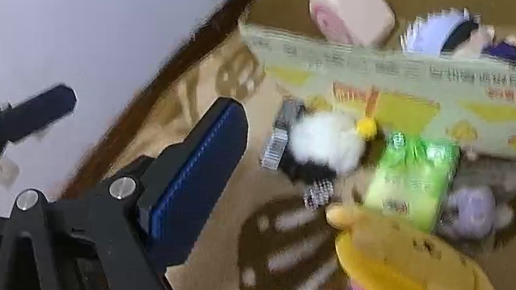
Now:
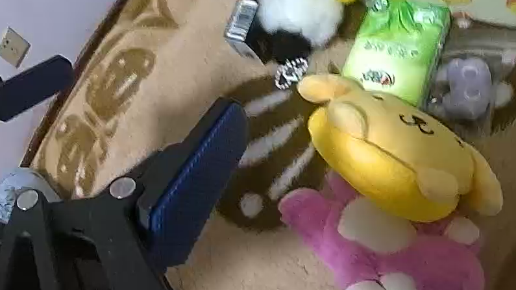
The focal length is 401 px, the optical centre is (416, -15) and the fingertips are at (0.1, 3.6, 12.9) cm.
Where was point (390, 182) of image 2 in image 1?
out of view
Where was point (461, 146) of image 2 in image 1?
[465, 265]
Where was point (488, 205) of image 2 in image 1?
out of view
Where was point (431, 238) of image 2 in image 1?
out of view
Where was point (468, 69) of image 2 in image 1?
[474, 197]
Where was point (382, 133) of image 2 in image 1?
[396, 257]
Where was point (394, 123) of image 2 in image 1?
[407, 249]
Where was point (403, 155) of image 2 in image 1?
[414, 274]
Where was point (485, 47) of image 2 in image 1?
[490, 177]
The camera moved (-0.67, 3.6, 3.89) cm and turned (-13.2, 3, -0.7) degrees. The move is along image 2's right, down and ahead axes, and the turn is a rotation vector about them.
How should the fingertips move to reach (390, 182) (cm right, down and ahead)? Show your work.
Same point in image 1: out of view, so can't triangulate
Estimated depth ≈ 16.1 cm
Right of the camera ≈ -1.1 cm
Down from the camera ≈ 8.7 cm
Offset = (right, down, depth) - fingertips = (-1.1, 8.7, 16.1) - (0.1, 3.6, 12.9) = (-1.2, 5.1, 3.2) cm
Between the fingers? no
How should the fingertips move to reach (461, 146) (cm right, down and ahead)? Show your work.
Same point in image 1: (465, 265)
Lens distortion: too large to triangulate
Estimated depth ≈ 18.4 cm
Right of the camera ≈ 2.2 cm
Down from the camera ≈ 7.8 cm
Offset = (right, down, depth) - fingertips = (2.2, 7.8, 18.4) - (0.1, 3.6, 12.9) = (2.1, 4.2, 5.5) cm
Between the fingers? no
